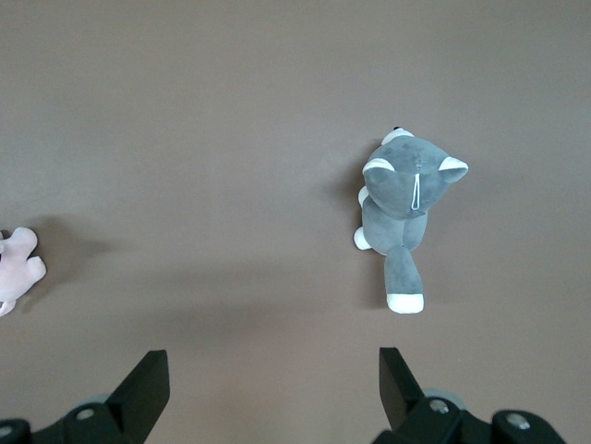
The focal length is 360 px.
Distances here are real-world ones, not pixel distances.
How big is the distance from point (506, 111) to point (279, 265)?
18.80 inches

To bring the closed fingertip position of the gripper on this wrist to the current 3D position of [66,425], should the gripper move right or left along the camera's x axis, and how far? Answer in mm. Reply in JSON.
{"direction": "left", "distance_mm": 54}

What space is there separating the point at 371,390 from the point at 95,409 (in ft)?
2.042

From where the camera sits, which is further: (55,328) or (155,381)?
(55,328)

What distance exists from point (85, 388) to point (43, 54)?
0.585m

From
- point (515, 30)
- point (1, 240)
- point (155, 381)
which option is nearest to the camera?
point (155, 381)

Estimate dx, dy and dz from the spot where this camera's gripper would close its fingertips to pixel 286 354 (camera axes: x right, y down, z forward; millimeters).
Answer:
(-9, 174, 472)

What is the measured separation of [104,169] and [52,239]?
153mm

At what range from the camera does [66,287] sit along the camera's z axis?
0.623m

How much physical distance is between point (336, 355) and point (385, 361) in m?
0.530

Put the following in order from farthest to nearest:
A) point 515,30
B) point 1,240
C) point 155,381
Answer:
point 515,30, point 1,240, point 155,381

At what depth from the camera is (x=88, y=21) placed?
0.600 m

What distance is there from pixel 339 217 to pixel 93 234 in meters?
0.429

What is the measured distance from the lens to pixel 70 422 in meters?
0.101

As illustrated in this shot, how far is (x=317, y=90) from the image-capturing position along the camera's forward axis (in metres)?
0.611

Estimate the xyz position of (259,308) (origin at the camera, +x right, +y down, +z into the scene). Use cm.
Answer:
(-6.8, 15.0, 63.0)

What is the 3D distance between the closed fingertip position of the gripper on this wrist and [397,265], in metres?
0.400

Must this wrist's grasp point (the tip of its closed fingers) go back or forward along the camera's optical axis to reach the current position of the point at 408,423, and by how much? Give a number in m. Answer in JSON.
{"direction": "back", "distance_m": 0.065}

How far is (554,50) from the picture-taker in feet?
2.008

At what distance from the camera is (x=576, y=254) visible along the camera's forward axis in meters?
0.632

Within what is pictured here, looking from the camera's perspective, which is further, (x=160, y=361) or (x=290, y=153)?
(x=290, y=153)

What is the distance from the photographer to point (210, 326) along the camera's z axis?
24.83 inches

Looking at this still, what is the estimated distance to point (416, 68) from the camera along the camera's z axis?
61.1cm

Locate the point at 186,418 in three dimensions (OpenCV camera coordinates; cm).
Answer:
(-20.2, 35.2, 64.0)

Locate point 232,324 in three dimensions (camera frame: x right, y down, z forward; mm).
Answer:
(-116, 178, 631)

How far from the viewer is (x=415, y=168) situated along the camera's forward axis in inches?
18.44

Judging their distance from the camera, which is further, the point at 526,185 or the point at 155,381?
the point at 526,185
